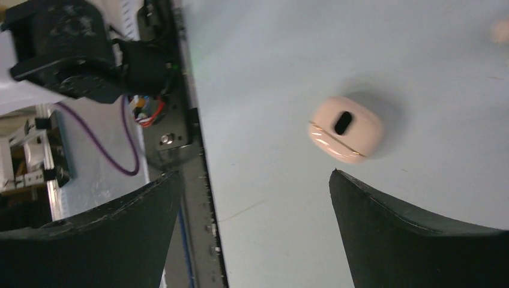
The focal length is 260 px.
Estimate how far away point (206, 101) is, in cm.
30.8
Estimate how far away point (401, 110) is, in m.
0.19
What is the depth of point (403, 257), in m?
0.08
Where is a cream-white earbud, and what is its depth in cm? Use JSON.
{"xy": [345, 125], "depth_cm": 19.4}
